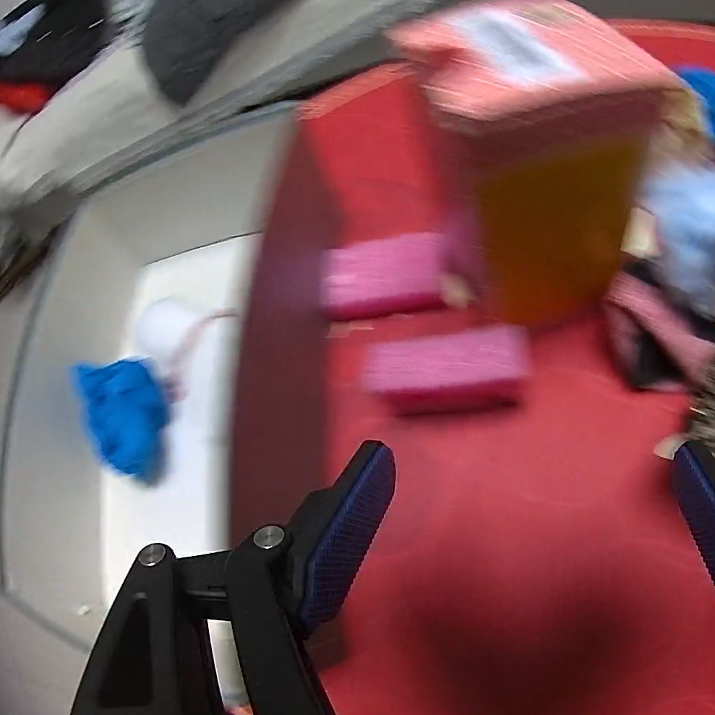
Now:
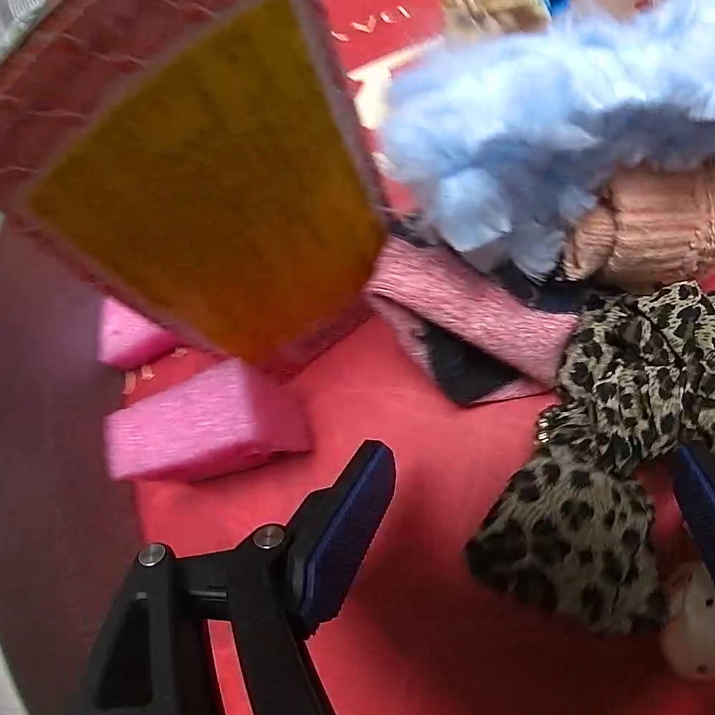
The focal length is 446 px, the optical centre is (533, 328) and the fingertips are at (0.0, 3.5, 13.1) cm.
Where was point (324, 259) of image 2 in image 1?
[580, 274]
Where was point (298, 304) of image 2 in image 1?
[554, 300]
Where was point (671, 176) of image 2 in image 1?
out of view
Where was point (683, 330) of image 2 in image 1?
out of view
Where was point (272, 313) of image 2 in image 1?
[544, 301]
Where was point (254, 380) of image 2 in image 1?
[525, 343]
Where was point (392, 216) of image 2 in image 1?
[628, 256]
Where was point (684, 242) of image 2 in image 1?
out of view
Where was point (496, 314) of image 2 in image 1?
[679, 333]
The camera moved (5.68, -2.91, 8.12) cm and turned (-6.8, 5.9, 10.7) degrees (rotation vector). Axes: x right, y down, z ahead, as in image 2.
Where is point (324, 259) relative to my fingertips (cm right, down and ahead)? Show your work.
In image 1: (580, 274)
Lens distortion: too large to triangulate
Depth by eye: about 11.7 cm
Right of the camera: about -6.0 cm
Down from the camera: about -2.0 cm
From the fingertips = (right, down, depth) - fingertips = (-6.0, -2.0, 11.7) - (0.0, 3.5, 13.1) = (-6.0, -5.5, -1.4) cm
Between the fingers? no
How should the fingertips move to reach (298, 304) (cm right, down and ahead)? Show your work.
In image 1: (554, 300)
Lens distortion: too large to triangulate
Depth by eye: about 12.4 cm
Right of the camera: about -7.2 cm
Down from the camera: about -0.7 cm
From the fingertips = (right, down, depth) - fingertips = (-7.2, -0.7, 12.4) - (0.0, 3.5, 13.1) = (-7.2, -4.2, -0.7) cm
Between the fingers? no
